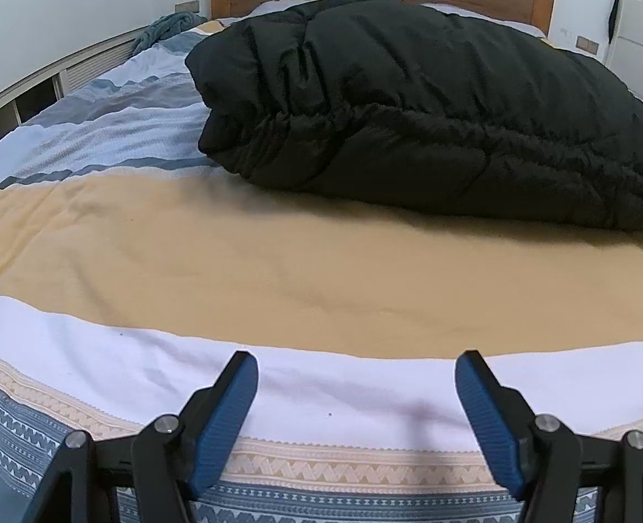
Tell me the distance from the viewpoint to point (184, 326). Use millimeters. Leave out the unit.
168
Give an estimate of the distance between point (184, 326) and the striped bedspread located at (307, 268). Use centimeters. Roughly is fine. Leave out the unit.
8
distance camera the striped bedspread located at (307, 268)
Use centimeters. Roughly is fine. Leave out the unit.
20
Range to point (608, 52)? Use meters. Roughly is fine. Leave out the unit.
1.15
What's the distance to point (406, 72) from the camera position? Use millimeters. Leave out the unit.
188
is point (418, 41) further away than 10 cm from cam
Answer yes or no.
yes
